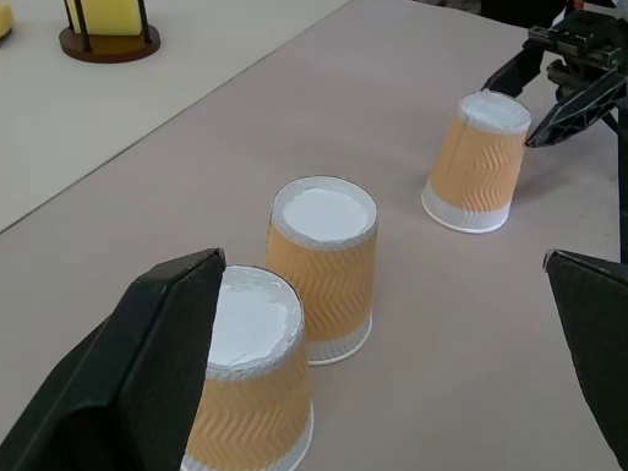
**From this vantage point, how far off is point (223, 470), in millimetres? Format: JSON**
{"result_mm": 202}

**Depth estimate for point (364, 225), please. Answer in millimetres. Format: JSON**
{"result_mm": 232}

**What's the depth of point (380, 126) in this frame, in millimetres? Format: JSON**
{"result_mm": 456}

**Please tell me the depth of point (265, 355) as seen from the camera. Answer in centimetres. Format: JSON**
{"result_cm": 17.3}

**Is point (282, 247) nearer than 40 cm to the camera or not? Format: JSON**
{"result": true}

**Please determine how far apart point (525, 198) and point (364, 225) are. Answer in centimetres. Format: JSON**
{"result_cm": 21.8}

